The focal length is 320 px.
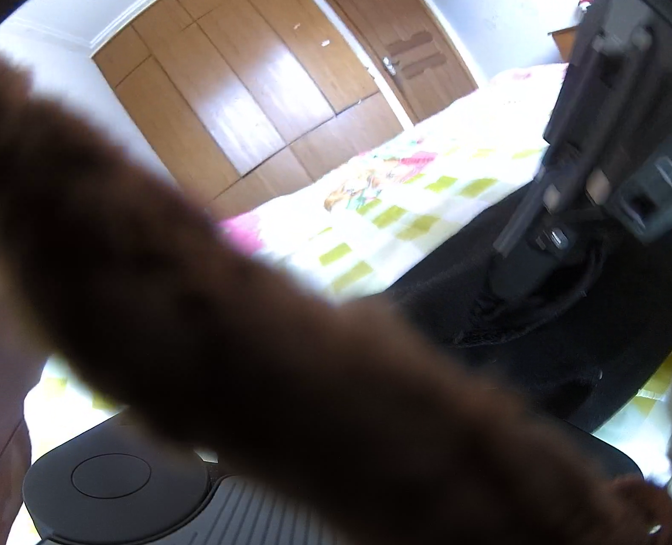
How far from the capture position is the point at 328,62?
1910 millimetres

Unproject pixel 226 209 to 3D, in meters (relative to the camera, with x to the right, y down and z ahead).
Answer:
(-0.797, -0.464, 2.214)

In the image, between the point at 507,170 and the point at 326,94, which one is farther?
the point at 326,94

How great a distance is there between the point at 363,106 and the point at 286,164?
697 mm

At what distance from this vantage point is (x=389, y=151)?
97.4 centimetres

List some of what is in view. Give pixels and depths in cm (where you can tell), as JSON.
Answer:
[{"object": "wooden wardrobe", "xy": [248, 102], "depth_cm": 194.5}, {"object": "pants", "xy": [525, 370]}, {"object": "door", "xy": [419, 59], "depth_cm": 236.9}, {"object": "blurred brown fuzzy strap", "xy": [248, 336]}]

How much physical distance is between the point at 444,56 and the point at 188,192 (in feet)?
8.397

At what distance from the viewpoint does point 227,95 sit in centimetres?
190.2

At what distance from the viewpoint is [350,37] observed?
7.338 feet

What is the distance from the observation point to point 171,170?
203.6 cm

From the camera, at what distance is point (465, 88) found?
8.219 feet

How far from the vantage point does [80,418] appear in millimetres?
316

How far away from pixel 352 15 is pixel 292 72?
3.372ft

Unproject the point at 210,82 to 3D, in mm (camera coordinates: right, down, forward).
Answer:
(-884, -1359, 1842)

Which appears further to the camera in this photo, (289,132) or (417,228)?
(289,132)

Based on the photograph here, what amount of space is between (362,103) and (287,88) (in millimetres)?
547

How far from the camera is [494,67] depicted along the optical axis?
2.161m
